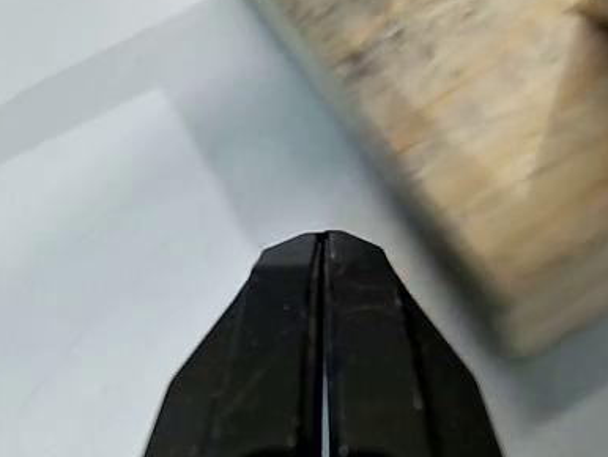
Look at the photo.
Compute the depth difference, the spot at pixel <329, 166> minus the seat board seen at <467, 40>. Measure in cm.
Compared with the seat board seen at <467, 40>, the spot at pixel <329, 166> is farther from the lens by 3.1 cm.
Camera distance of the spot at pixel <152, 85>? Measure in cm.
From the viewpoint of this photo, the spot at pixel <152, 85> is 15.4 cm away.
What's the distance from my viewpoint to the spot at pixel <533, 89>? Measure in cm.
The distance from the camera to the spot at pixel <533, 89> is 7.9 cm.
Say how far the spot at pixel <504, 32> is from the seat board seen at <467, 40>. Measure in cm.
In the real scene, the spot at pixel <504, 32> and the seat board seen at <467, 40> are separated by 0.7 cm, point to point.
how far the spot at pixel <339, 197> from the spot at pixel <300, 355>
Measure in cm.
The Euclidean distance from the spot at pixel <339, 197> to the spot at pixel <300, 355> measures 5.8 cm.
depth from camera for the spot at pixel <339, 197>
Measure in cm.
Along the camera's viewing axis, the spot at pixel <339, 197> is 11.4 cm out.
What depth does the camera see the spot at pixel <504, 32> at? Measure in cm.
Seen from the camera, the spot at pixel <504, 32> lies at a depth of 8.6 cm.
